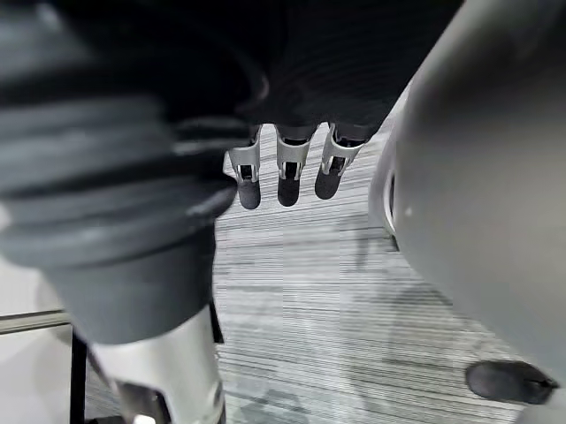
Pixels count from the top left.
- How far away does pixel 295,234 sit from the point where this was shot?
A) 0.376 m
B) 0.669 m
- B
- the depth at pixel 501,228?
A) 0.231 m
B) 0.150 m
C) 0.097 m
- C
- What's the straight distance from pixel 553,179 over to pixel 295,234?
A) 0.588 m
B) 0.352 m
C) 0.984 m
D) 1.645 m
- A
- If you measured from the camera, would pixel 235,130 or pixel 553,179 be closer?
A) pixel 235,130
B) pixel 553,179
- A
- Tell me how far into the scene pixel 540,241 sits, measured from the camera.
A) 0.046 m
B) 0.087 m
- B
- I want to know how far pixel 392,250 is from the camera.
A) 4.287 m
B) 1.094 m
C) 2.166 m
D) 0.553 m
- D
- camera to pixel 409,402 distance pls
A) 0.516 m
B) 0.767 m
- A
